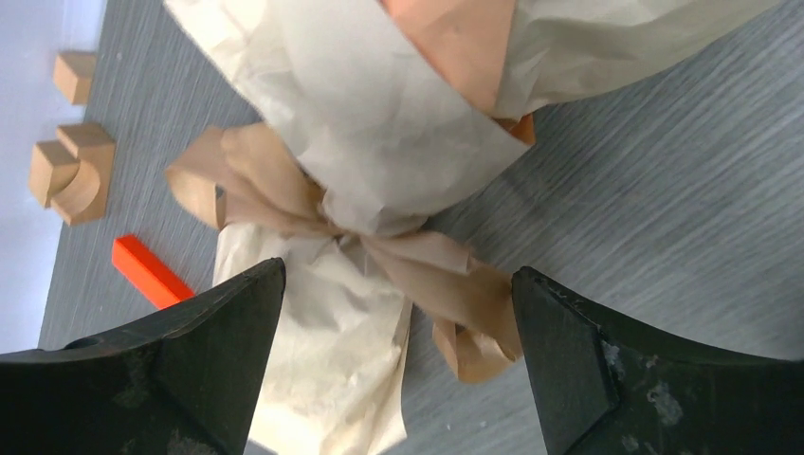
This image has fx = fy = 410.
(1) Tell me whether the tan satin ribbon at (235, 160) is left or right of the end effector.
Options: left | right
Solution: left
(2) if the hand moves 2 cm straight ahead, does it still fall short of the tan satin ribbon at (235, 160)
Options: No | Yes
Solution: Yes
